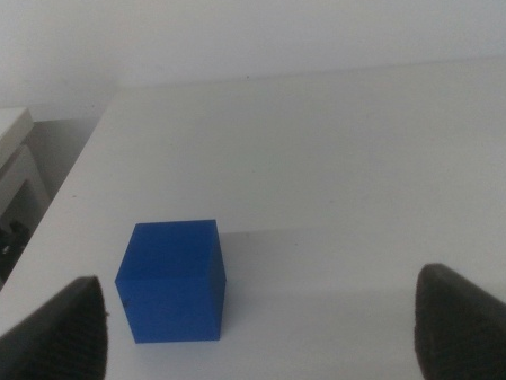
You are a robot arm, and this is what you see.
When laying out callouts, which side of the blue cube at column 170, row 277, right or left, is farther from the gripper?
left

Taking max over x of the image's centre point and the blue cube at column 170, row 277, which would be picked, the object or the centre?
the centre

